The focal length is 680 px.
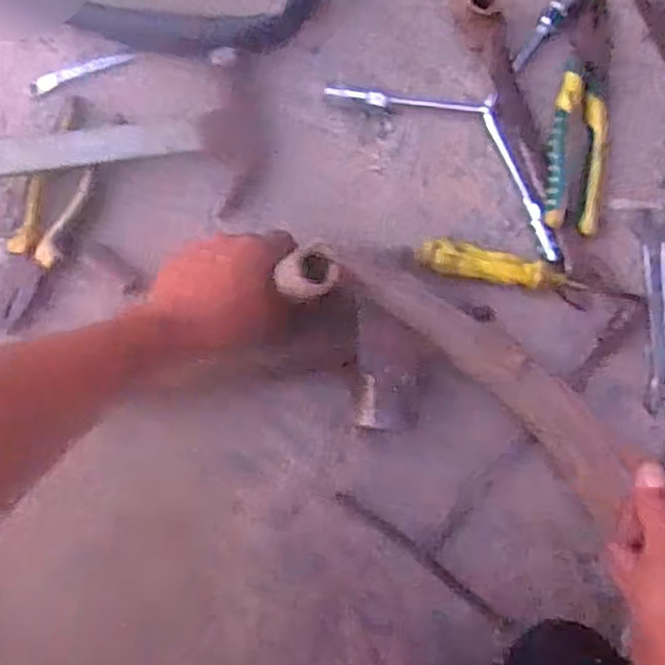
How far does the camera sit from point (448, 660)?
57.1 cm

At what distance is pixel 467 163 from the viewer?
575 mm

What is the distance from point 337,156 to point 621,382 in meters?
0.31

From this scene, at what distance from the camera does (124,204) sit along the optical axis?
548 millimetres

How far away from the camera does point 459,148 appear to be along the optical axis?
57.4 cm

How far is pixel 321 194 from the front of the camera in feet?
1.88

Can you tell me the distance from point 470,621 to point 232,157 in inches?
17.02

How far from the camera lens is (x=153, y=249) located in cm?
55.3

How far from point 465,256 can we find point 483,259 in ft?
0.05

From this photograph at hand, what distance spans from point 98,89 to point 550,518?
1.684 feet

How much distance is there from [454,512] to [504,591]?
0.260 ft

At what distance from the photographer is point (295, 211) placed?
571mm

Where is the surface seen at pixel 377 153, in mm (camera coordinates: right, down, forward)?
(38, -151, 574)

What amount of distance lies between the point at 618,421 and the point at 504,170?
0.23 metres

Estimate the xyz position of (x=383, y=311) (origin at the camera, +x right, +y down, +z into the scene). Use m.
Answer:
(0.040, -0.017, 0.533)

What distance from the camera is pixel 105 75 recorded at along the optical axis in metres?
0.56

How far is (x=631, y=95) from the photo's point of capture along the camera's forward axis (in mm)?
585

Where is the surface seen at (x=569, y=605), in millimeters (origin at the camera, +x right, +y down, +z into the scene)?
(200, 230, 574)
